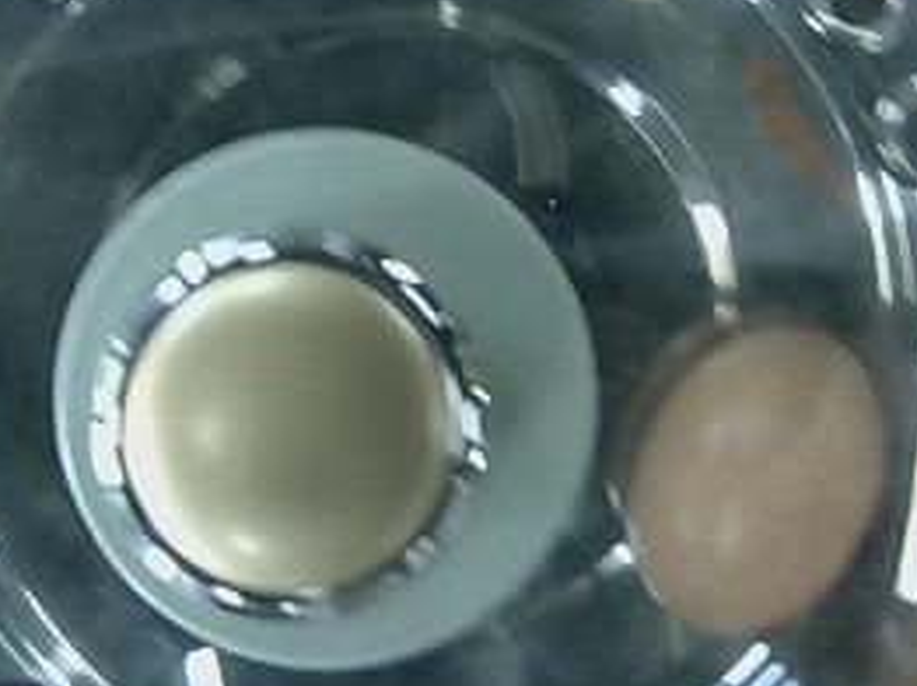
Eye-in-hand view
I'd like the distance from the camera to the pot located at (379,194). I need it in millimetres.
212 mm

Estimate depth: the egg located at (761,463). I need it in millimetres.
292 mm

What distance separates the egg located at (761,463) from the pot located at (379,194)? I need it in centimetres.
11.7 cm

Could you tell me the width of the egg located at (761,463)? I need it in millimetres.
47 mm

